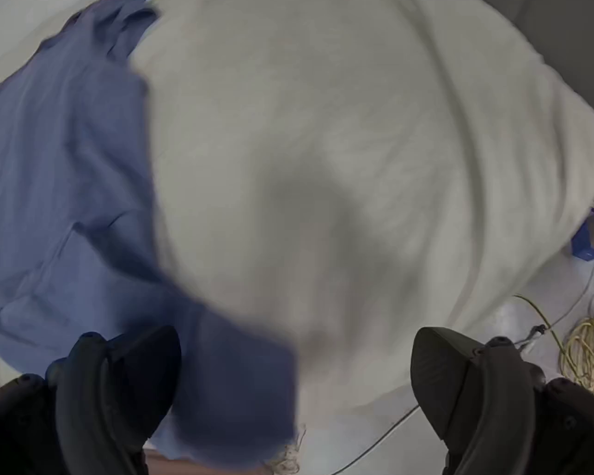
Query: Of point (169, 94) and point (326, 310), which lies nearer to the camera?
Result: Point (326, 310).
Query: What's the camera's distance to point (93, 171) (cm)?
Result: Approx. 14.1 cm.
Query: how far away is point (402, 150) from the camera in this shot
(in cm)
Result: Approx. 13.9 cm.
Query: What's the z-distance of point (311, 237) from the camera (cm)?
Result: Approx. 13.1 cm.
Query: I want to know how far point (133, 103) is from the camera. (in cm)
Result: Approx. 15.8 cm.
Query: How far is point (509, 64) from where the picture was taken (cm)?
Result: Approx. 14.0 cm.
